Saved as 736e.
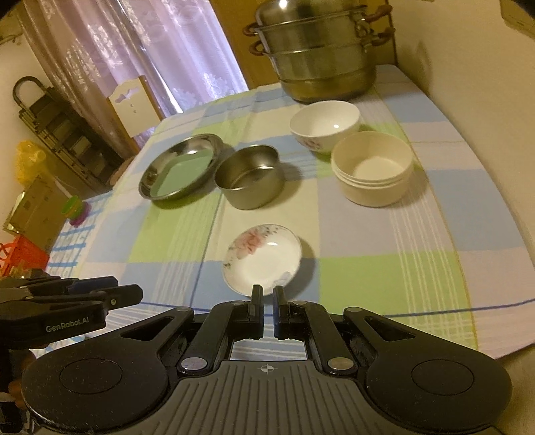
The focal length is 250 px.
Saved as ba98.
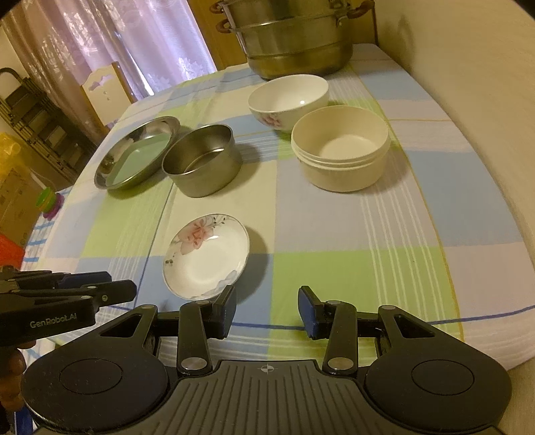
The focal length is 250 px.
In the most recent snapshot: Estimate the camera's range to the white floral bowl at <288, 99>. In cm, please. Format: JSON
{"result_cm": 36.5}
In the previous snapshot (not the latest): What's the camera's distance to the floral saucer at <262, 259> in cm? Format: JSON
{"result_cm": 32.9}
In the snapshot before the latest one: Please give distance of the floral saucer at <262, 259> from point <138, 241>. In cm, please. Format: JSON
{"result_cm": 27.4}
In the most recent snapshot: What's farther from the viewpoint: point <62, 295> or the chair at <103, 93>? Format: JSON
{"result": "chair at <103, 93>"}
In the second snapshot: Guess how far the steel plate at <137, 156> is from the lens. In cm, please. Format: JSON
{"result_cm": 47.8}
